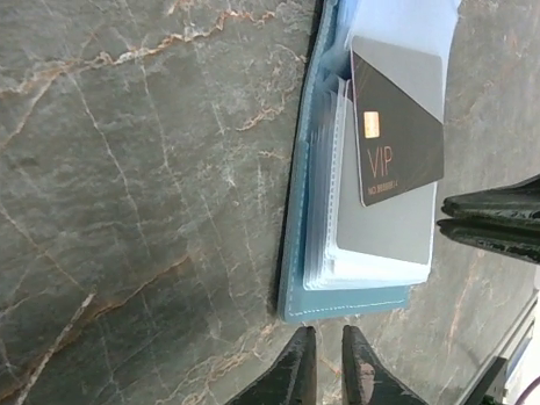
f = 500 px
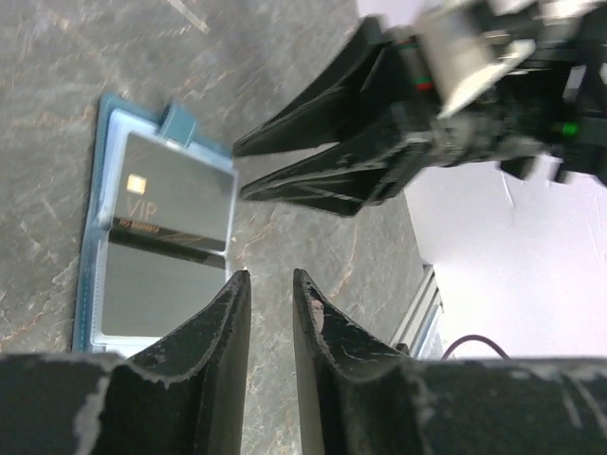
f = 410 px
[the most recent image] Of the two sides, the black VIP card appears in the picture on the left.
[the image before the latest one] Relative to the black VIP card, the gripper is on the left.
